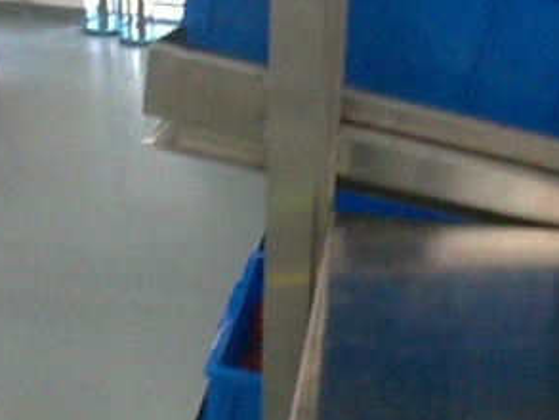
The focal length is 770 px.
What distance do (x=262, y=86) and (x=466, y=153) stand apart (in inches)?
8.18

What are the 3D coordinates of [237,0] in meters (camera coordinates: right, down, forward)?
(-0.041, -0.208, 0.814)

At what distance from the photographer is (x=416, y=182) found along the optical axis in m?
0.74

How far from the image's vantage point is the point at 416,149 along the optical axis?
0.74m

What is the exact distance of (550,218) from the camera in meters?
0.73

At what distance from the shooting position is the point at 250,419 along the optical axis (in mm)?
1002

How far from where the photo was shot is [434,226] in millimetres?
719

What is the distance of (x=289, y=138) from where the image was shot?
28.63 inches

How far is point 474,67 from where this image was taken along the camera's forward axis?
2.707ft

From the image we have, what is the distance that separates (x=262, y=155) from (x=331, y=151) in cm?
8.1

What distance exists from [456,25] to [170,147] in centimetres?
32.1

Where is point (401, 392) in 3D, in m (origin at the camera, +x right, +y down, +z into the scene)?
(0.076, 0.114, 0.471)

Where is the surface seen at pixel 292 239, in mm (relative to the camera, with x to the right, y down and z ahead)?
(13, 30, 767)

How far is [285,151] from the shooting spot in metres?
0.73

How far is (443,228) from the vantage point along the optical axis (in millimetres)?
715
